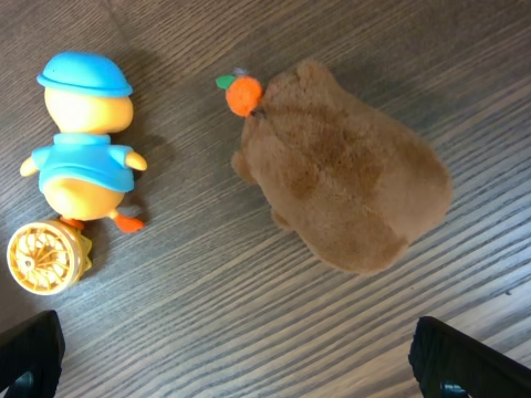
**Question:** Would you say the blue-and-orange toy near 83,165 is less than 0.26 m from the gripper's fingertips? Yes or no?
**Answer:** yes

